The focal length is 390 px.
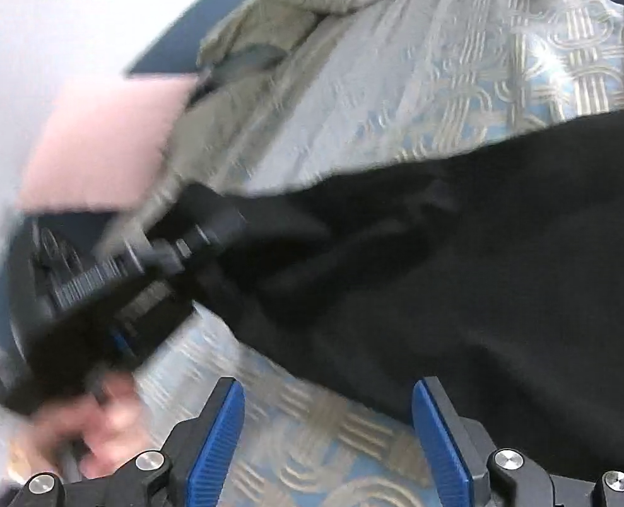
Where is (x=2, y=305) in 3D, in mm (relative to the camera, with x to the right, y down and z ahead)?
(-816, 115, 772)

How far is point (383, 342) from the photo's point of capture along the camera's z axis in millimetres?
191

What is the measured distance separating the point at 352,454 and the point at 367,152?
0.257 meters

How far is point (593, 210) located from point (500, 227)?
0.165 ft

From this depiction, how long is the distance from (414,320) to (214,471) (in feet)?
0.431

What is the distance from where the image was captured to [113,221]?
77.7cm

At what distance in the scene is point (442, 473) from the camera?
3.12 inches

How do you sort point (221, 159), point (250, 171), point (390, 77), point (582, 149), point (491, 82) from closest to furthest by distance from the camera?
1. point (582, 149)
2. point (491, 82)
3. point (390, 77)
4. point (250, 171)
5. point (221, 159)

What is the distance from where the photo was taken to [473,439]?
81 millimetres

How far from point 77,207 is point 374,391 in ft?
2.632

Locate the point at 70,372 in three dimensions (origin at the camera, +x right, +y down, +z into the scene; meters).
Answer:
(-0.118, 0.055, 0.155)

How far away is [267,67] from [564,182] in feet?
2.380

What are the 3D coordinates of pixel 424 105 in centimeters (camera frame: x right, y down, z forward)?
(9.7, -13.2, 31.6)

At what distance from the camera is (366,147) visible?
0.346 metres

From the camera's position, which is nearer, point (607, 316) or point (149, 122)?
point (607, 316)

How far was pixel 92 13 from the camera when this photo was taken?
925 millimetres

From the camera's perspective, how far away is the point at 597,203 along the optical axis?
14.2 centimetres

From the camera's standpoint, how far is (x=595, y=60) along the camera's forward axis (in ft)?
0.641

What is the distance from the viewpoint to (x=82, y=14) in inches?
35.70

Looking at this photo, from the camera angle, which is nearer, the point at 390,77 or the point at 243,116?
the point at 390,77

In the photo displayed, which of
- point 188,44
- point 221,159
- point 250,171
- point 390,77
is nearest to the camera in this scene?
point 390,77

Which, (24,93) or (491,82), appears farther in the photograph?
(24,93)

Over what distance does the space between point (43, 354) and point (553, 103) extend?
0.324 meters
